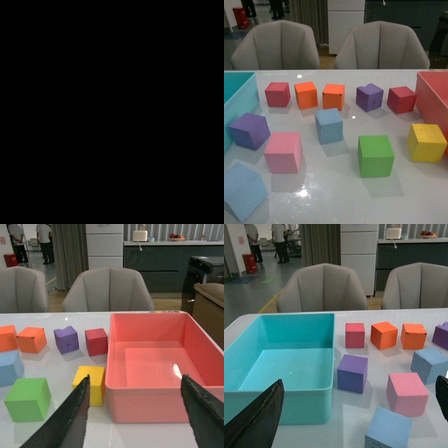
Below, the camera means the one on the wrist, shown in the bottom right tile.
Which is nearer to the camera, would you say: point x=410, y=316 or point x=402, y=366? Point x=402, y=366 is in front.
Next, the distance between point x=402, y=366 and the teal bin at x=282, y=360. Close to 13.4 inches.
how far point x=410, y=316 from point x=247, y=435 Somewhere around 32.1 inches.
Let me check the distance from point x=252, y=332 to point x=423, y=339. I'd say 19.5 inches.
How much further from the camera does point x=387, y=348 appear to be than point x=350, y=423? 8.8 inches farther.
